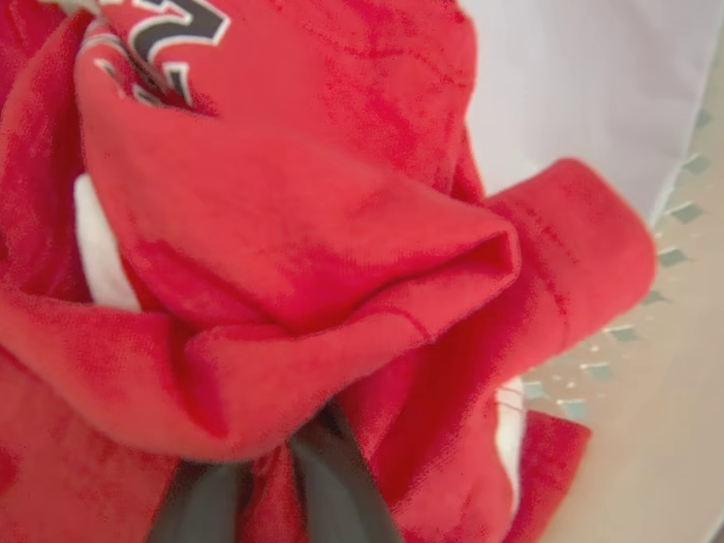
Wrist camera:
### checking depth order, the point at (603, 510) or the point at (630, 93) nearer the camera?
point at (603, 510)

### I want to know how far the point at (599, 427) is from the camera. (Unit: centimetres)
13.8

### Distance from camera: which is greater, the point at (665, 417) or the point at (585, 77)?
point at (585, 77)

### Report the point-to-point distance between the point at (603, 510) and the point at (565, 38). (Unit: centimetres)
12.5

### Camera distance of the point at (485, 91)? (Unit: centimetres)
16.7

### What distance separates the point at (565, 38) from the camera? (Unit: centimetres)
15.7

### What distance is there between the point at (630, 93) and the point at (485, 91)? (Unit: centimetres)
3.8

